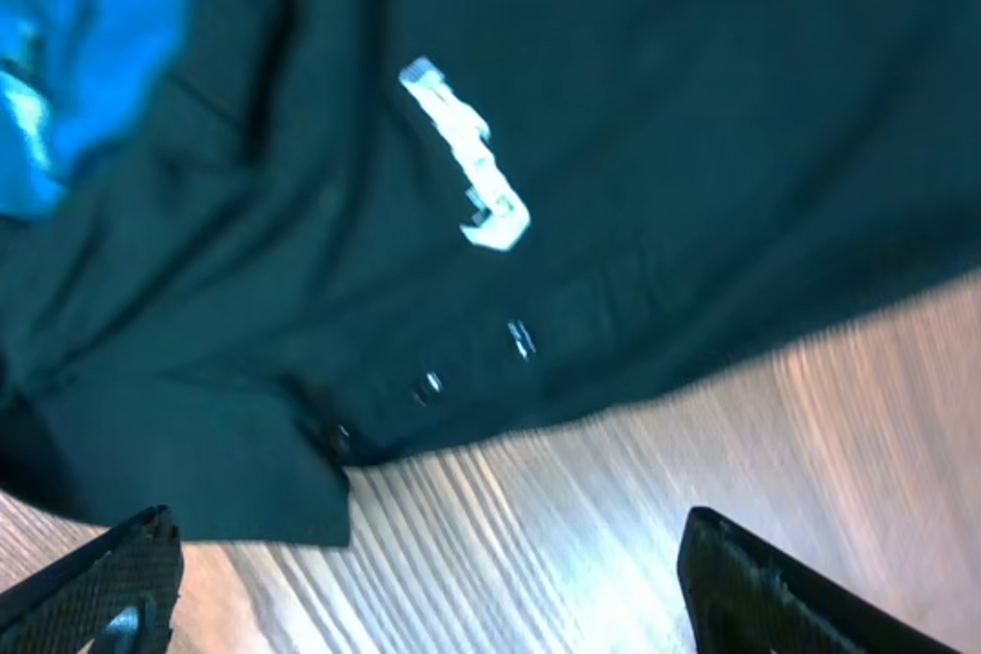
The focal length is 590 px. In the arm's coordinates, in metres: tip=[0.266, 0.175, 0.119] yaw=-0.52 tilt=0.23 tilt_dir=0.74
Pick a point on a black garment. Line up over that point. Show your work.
Black garment: at (249, 327)
Going straight down, the gripper lands at: (409, 345)
Error right in the picture ≈ -0.050 m
Error up in the picture ≈ 0.011 m
Picture right, in the arm's axes = (cos(yaw), sin(yaw)) = (cos(-0.52), sin(-0.52)) = (0.868, -0.497)
Picture up, in the arm's axes = (-sin(yaw), cos(yaw)) = (0.497, 0.868)
Move = error right * picture right + error up * picture up = -0.050 * (0.868, -0.497) + 0.011 * (0.497, 0.868) = (-0.038, 0.034) m
Target = tip + move = (0.266, 0.175) + (-0.038, 0.034) = (0.228, 0.209) m
Distance to move = sqrt((-0.038)^2 + 0.034^2) = 0.051 m
Already lined up (within 0.02 m)? 0.051 >= 0.02, so no
